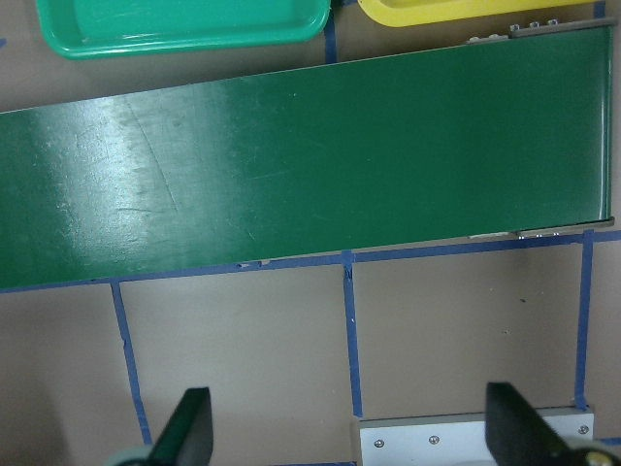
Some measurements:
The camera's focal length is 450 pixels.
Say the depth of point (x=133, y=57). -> Point (x=133, y=57) sits about 16.4 in away.
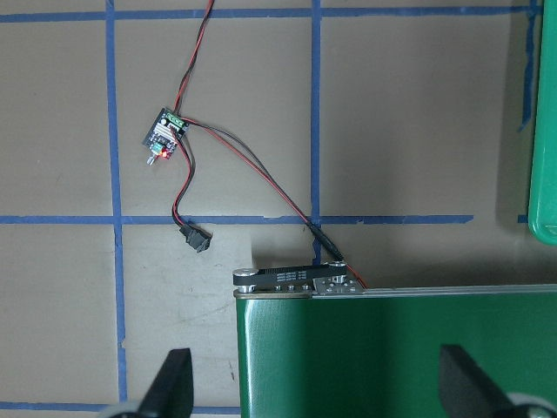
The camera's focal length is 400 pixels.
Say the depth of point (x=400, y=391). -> Point (x=400, y=391) sits about 16.5 in away.
